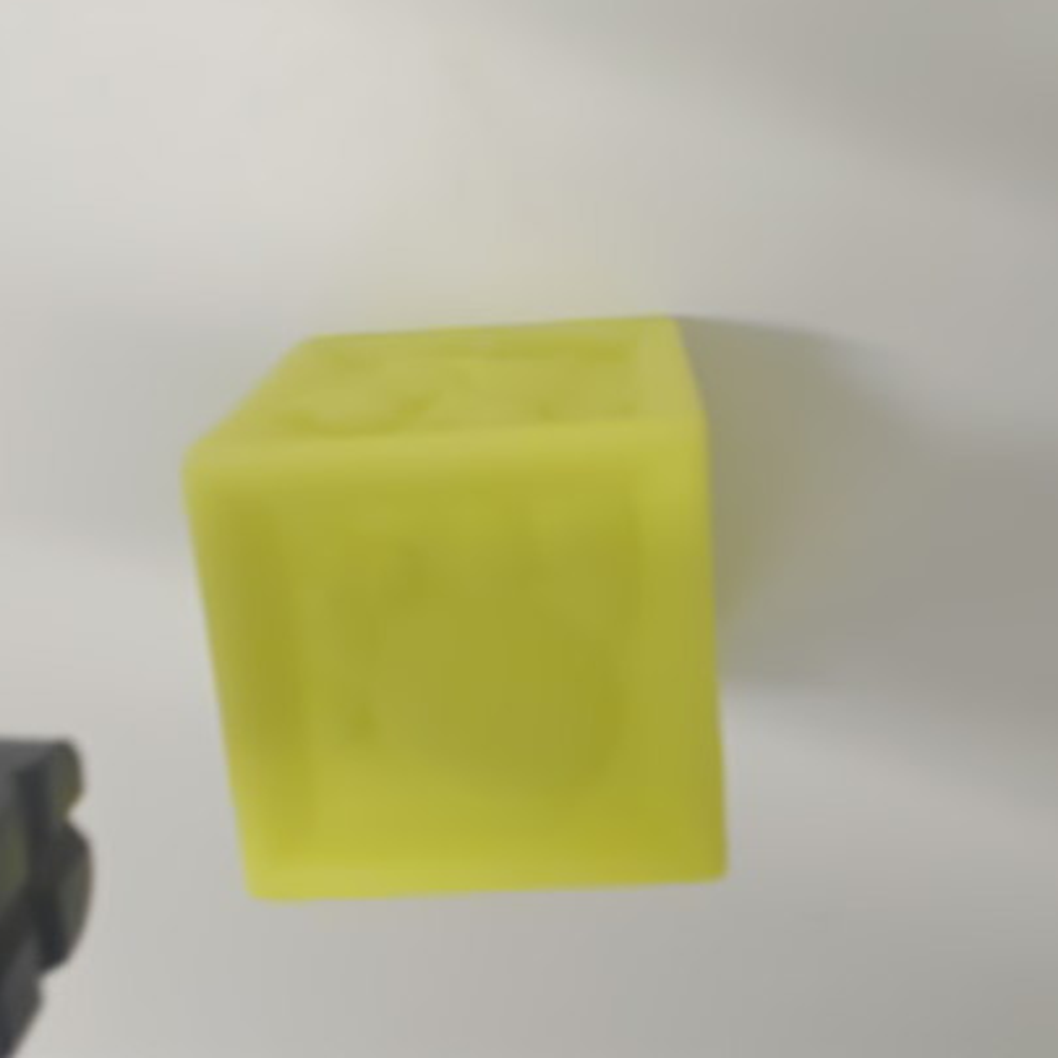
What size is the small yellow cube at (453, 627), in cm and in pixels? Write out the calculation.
Real size ≈ 7.1 cm
Endpoints: (440, 334), (465, 889)
Size in pixels = √((465 − 440)² + (889 − 334)²) = 556 px
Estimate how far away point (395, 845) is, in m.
0.15
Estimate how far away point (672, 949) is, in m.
0.21
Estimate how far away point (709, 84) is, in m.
0.17
